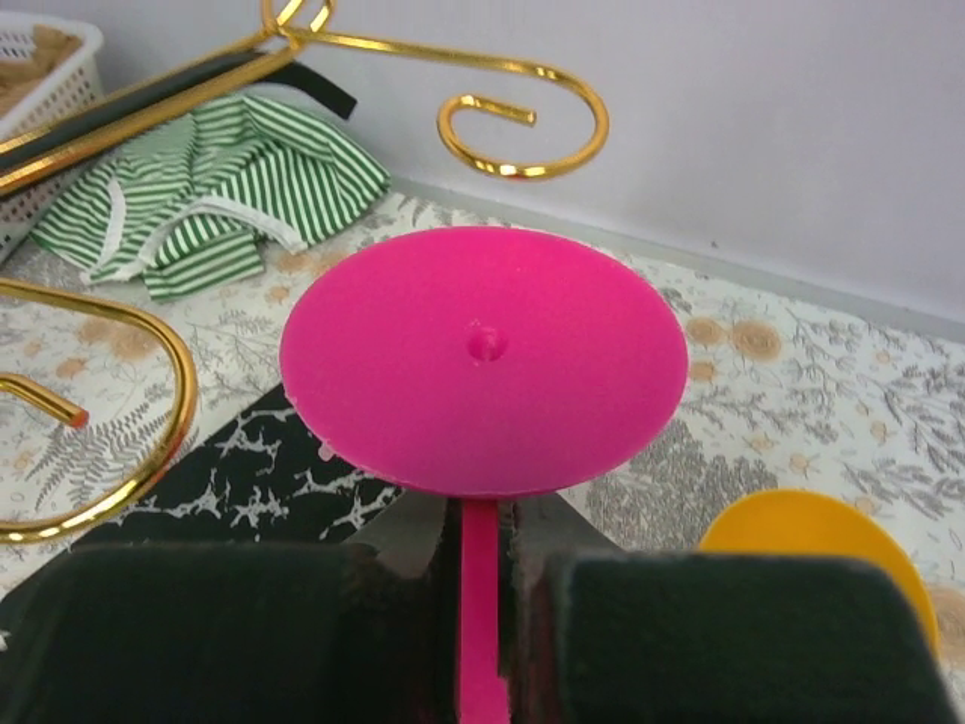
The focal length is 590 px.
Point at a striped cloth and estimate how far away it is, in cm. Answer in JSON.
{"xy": [175, 210], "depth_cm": 52.9}
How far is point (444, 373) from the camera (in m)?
0.102
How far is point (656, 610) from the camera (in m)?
0.032
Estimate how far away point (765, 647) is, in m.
0.031
